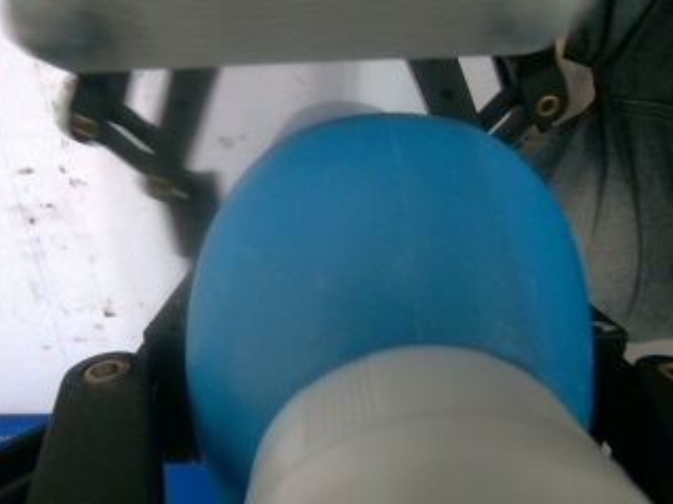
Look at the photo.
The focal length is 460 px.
Out of the spot at (15,370) and the spot at (573,290), closest to the camera is the spot at (573,290).
The distance between the camera and the spot at (139,238) comes out to 28.5cm.
The spot at (602,250) is at a depth of 39.8cm.
The distance between the lens and the spot at (488,221) is 7.6cm.
